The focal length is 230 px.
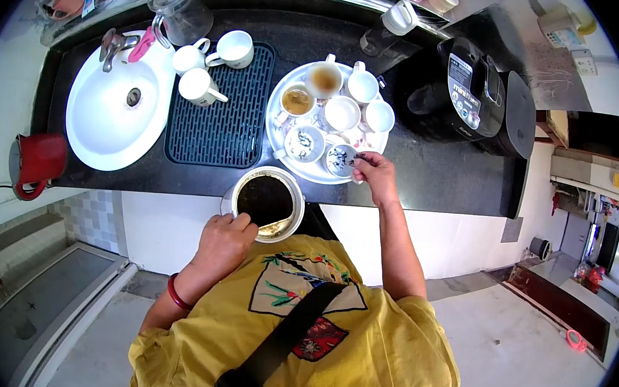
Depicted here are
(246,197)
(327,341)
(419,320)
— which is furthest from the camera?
(246,197)

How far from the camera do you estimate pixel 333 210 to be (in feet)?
4.21

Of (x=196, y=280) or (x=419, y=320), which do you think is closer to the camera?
(x=419, y=320)

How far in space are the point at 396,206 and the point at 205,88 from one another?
45.0cm

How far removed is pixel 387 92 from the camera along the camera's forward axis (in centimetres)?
55.5

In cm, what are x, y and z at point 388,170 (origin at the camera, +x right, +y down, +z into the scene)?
(15.6, -4.5, 42.5)

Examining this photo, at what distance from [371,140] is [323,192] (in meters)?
0.18

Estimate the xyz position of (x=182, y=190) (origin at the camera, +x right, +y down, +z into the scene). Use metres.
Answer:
(-0.324, -0.011, 0.515)

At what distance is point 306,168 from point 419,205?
0.37 meters

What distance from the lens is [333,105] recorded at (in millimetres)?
467

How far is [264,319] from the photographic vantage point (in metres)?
0.21

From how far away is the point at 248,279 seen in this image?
0.897 feet

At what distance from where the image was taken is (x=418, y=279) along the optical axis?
0.37m

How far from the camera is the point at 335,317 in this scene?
21.6cm

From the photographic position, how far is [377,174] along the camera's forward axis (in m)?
0.42

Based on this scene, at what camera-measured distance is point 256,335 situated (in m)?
0.20

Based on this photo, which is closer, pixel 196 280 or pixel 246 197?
pixel 196 280

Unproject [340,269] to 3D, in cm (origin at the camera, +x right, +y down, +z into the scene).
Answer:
(5.3, 12.9, 36.8)

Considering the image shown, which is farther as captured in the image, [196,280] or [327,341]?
[196,280]

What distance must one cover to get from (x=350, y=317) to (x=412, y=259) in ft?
0.75

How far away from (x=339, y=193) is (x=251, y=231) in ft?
1.02

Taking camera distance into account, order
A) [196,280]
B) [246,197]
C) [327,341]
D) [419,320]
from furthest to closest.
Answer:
[246,197] → [196,280] → [419,320] → [327,341]

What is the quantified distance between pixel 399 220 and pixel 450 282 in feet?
4.89
